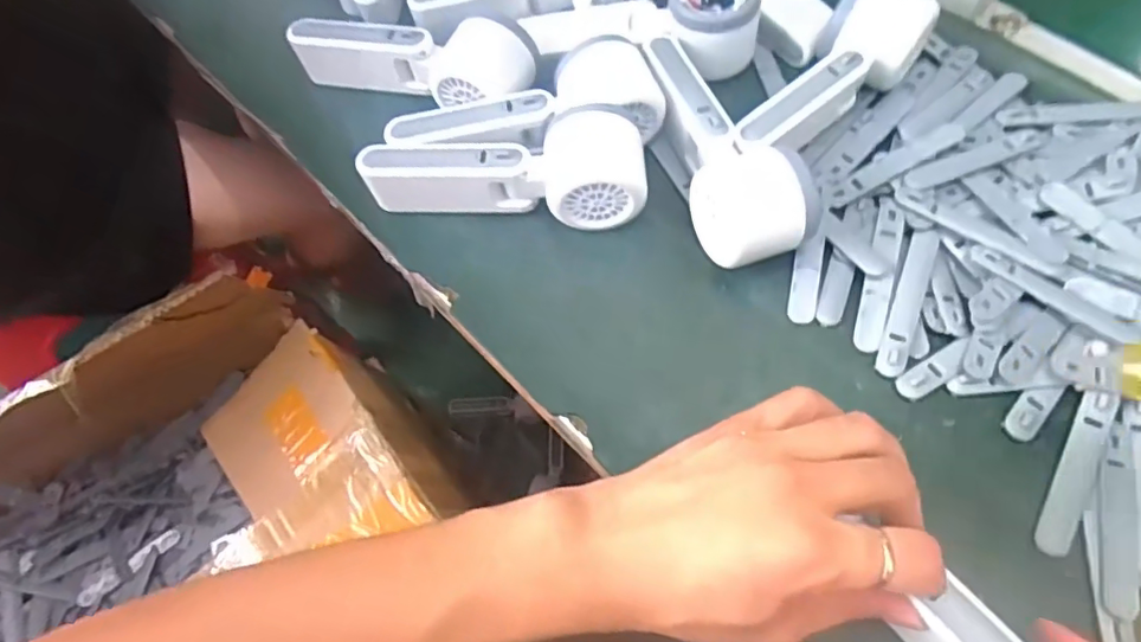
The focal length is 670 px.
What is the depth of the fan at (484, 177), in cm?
40.9
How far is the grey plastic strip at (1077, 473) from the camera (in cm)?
33.4
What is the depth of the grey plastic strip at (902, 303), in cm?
37.6
